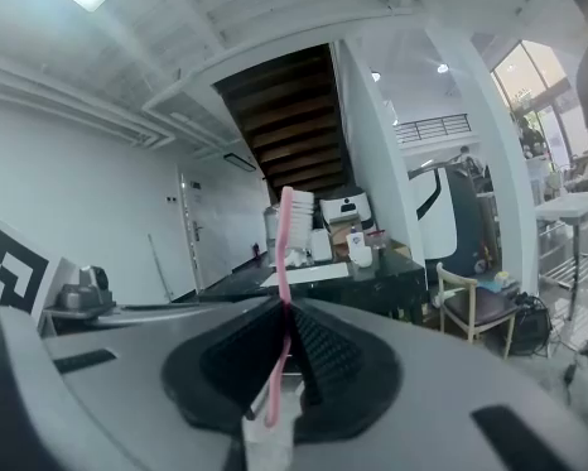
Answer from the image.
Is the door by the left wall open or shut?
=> The door looks shut.
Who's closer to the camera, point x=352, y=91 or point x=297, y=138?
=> point x=352, y=91
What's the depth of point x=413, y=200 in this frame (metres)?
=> approx. 1.22 m
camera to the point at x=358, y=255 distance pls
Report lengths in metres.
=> approx. 0.86 m
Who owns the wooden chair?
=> I can't tell from the photo who owns the chair.
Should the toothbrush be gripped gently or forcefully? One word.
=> Gently
